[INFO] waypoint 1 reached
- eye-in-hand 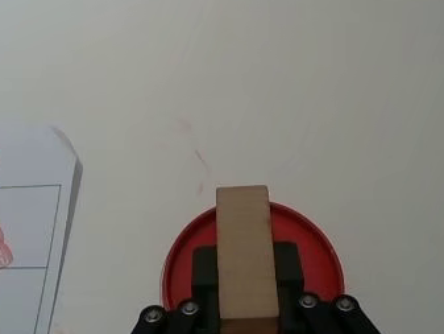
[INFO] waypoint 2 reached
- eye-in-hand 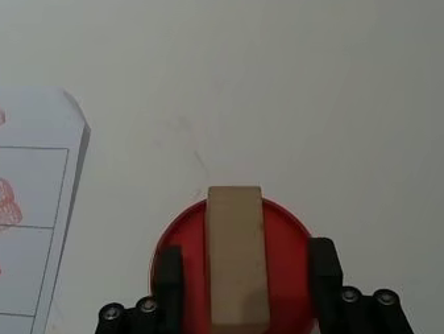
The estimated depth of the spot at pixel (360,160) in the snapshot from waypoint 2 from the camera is 0.255 m.
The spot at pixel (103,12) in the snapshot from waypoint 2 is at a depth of 0.273 m.
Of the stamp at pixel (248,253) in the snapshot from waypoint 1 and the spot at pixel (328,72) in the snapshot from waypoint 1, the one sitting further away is the spot at pixel (328,72) in the snapshot from waypoint 1.
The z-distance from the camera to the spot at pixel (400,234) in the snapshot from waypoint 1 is 0.232 m.
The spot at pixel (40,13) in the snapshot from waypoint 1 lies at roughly 0.282 m from the camera.
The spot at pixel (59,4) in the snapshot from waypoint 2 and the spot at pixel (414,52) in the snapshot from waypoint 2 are 0.194 m apart.
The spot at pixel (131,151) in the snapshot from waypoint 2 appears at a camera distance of 0.248 m.
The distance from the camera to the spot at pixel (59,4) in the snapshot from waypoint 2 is 0.271 m.
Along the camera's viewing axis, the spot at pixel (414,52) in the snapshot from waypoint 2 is 0.280 m out.
